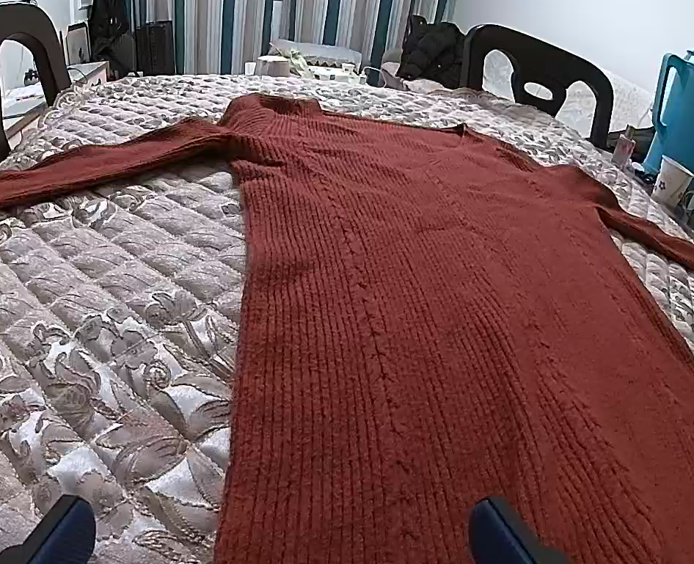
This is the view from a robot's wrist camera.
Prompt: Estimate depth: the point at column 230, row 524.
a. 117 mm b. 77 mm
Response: a.

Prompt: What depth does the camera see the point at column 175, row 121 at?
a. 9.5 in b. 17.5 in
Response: b.

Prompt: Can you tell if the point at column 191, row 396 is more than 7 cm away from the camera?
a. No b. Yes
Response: b.

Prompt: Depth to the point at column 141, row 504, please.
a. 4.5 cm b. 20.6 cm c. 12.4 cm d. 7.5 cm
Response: c.

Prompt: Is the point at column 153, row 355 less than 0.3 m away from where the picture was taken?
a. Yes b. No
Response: a.

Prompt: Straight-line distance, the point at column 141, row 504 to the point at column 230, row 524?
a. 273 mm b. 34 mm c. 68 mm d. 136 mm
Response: b.

